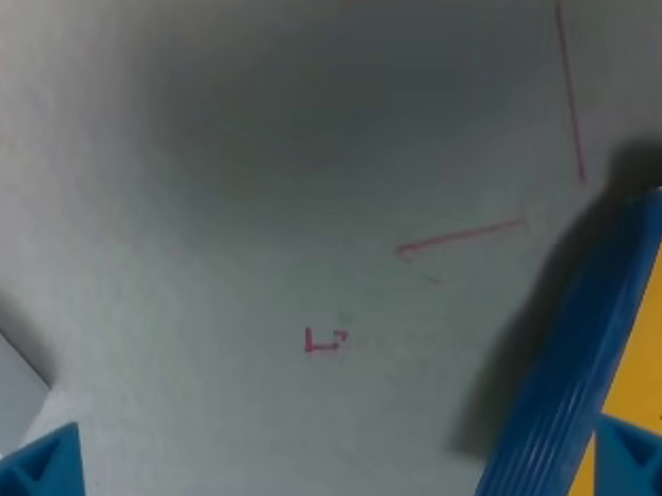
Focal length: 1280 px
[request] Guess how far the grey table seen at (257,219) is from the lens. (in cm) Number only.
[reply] 33.0
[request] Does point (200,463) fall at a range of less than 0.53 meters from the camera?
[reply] Yes
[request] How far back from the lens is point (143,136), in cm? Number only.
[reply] 32.3
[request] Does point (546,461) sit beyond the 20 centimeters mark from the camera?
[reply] Yes
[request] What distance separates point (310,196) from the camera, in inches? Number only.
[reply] 12.9
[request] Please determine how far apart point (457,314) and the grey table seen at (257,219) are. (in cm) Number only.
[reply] 5.8
